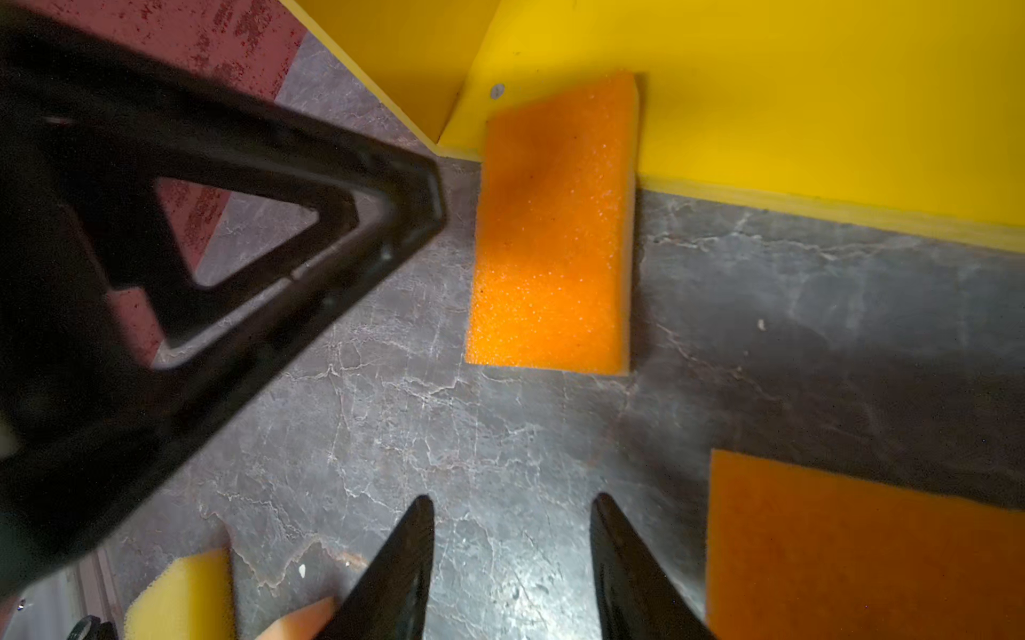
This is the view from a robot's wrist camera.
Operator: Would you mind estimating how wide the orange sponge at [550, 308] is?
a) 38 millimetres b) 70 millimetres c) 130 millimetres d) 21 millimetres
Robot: b
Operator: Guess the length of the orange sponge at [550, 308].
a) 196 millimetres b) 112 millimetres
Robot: b
